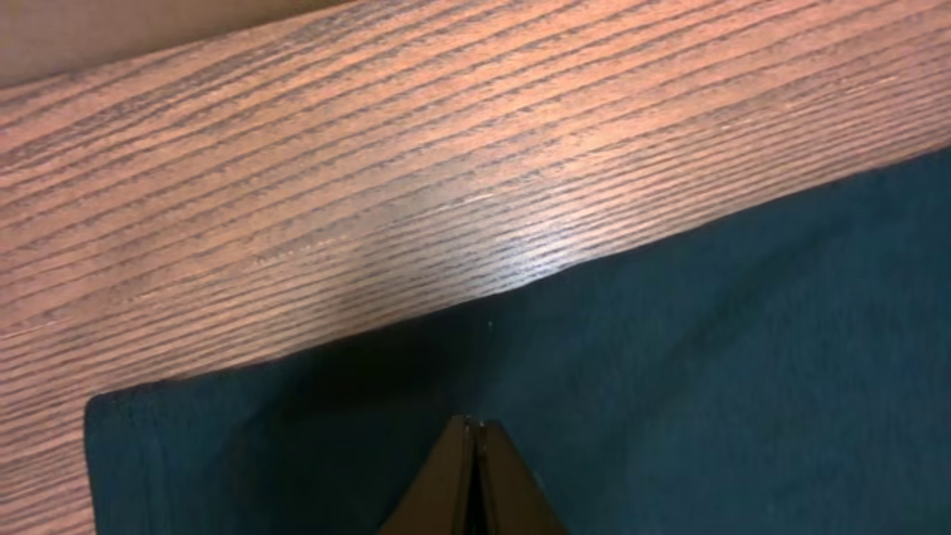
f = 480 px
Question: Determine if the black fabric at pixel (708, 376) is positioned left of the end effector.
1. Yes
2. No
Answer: 2

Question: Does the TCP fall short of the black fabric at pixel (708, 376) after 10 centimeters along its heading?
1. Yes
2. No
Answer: 2

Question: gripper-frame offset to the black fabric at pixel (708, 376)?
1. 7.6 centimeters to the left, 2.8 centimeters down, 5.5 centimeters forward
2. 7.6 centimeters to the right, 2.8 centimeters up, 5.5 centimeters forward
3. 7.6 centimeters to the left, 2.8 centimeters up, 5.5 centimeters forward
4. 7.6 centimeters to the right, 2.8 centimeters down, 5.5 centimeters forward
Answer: 4

